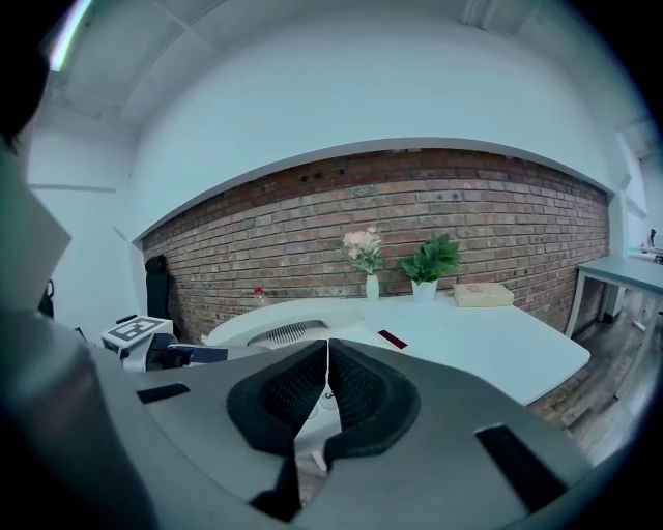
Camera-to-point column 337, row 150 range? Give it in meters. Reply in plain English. Seen from the camera, point column 337, row 150 lies at a depth of 0.602m.
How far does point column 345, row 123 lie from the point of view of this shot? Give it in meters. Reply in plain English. In this image, the depth of point column 345, row 123 is roughly 0.540m.
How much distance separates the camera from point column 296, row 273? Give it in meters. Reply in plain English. The depth of point column 296, row 273 is 0.816m.
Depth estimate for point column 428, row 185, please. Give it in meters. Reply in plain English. The distance from the camera to point column 428, row 185 is 0.642m.
